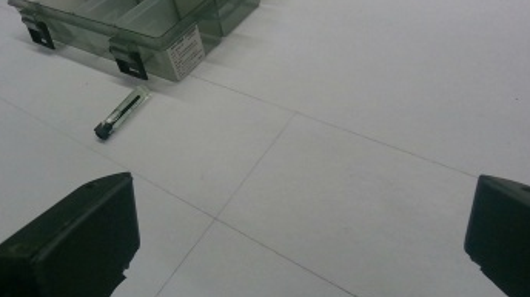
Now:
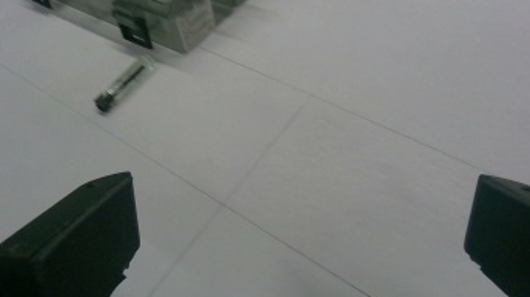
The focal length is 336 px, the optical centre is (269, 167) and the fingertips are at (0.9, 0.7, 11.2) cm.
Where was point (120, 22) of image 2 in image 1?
[117, 57]
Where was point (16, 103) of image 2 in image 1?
[22, 137]
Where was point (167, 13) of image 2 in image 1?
[159, 46]
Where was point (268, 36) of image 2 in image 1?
[255, 61]
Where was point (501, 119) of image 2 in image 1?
[485, 126]
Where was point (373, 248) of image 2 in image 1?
[364, 254]
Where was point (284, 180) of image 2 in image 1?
[272, 193]
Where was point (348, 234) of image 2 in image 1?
[338, 241]
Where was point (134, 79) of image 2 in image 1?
[130, 108]
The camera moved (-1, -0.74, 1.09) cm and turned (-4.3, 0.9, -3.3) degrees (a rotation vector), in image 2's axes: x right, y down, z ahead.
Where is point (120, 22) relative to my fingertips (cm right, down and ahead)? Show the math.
Same point in image 1: (117, 57)
Lens distortion: small
Without the rotation = (117, 57) rotated by (4.3, -0.9, 3.3) degrees = (114, 18)
Shift in x = 114 − 120 = -6 px, too small to triangulate
Estimated depth ≈ 23.5 cm
Right of the camera = (x − centre x) × depth ÷ focal length = (120 − 269) × 23.5 ÷ 336 = -10.4 cm
Down from the camera = (y − centre y) × depth ÷ focal length = (22 − 167) × 23.5 ÷ 336 = -10.1 cm
Offset = (right, down, depth) − fingertips = (-10.4, -10.1, 23.5) − (0.9, 0.7, 11.2) = (-11.3, -10.8, 12.3) cm
Would closing now pinch that exact spot? no
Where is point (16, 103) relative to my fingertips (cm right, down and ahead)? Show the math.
Same point in image 1: (22, 137)
Lens distortion: small
Without the rotation = (22, 137) rotated by (4.3, -0.9, 3.3) degrees = (14, 96)
Shift in y = 96 − 103 = -7 px, too small to triangulate
Estimated depth ≈ 23.0 cm
Right of the camera ≈ -17.5 cm
Down from the camera ≈ -4.4 cm
Offset = (right, down, depth) − fingertips = (-17.5, -4.4, 23.0) − (0.9, 0.7, 11.2) = (-18.4, -5.1, 11.8) cm
Would closing now pinch that exact spot? no
